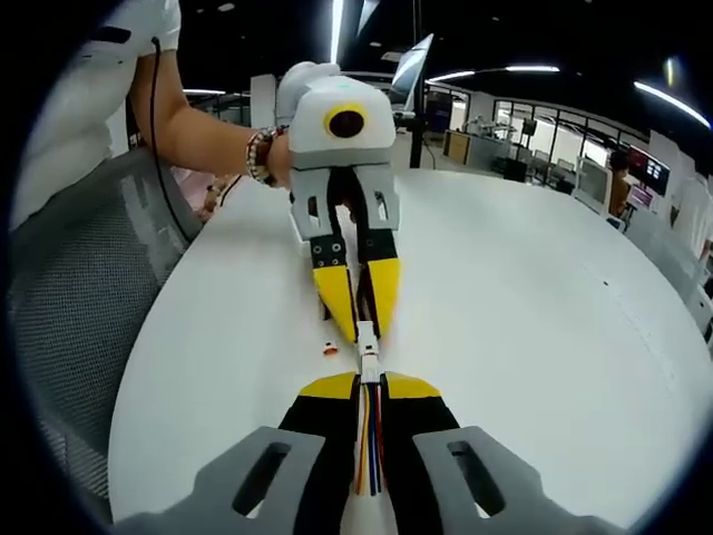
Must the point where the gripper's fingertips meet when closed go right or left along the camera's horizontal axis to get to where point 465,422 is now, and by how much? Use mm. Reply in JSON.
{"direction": "right", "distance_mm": 50}

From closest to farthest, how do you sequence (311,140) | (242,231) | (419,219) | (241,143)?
(311,140) → (241,143) → (242,231) → (419,219)

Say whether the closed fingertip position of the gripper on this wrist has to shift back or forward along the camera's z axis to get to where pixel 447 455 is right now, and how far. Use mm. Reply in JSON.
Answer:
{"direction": "back", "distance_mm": 82}

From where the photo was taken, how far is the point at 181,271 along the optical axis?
0.705 feet

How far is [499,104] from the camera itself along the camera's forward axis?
4238mm

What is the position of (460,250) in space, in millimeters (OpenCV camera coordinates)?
(115, -26, 266)

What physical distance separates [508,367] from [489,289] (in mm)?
90

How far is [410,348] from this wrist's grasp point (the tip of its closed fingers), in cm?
3.8

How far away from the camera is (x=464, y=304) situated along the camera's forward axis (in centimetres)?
19.5

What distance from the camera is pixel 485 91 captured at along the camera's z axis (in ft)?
13.985

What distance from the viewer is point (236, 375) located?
13.2 centimetres

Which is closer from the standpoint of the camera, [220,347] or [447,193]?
[220,347]

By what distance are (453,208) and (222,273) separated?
35.7 cm

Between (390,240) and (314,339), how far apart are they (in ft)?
0.290

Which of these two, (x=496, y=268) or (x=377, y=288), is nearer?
(x=377, y=288)

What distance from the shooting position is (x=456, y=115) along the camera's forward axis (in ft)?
15.532

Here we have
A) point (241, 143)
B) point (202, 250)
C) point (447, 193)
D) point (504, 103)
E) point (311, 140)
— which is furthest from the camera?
point (504, 103)

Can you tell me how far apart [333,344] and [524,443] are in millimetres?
151

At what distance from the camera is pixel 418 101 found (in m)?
0.538

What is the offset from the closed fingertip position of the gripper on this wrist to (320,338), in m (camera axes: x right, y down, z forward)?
(-0.043, -0.007, 0.036)

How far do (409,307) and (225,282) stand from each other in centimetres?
17.7

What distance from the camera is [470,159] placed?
3.913 metres

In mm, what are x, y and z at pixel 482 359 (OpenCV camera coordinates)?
(87, 65, 150)

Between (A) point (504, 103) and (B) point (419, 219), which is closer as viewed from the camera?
(B) point (419, 219)

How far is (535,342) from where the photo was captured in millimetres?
158

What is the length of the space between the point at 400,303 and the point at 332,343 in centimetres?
6.8

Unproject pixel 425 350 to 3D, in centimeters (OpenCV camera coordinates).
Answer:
(4.3, 5.6, 15.8)
